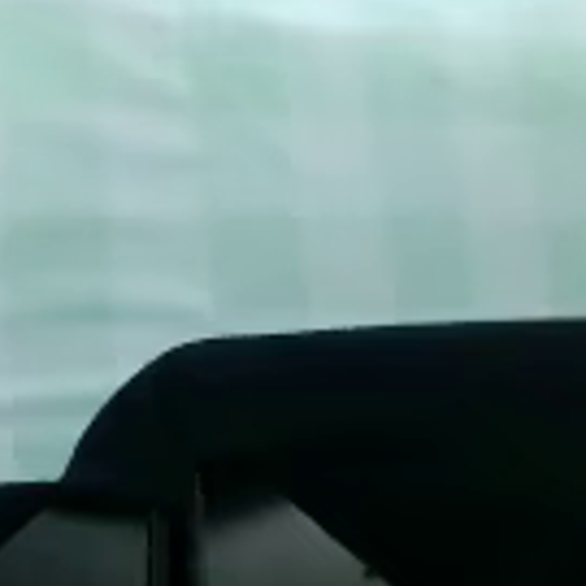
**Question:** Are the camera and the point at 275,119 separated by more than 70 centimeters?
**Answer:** nope

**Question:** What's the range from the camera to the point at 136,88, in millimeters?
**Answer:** Around 379 millimeters.

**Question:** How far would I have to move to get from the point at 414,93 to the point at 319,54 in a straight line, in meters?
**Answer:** Just about 0.047 meters.

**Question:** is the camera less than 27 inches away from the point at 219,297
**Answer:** yep

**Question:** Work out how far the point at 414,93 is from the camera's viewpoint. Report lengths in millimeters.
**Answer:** It's about 442 millimeters away.

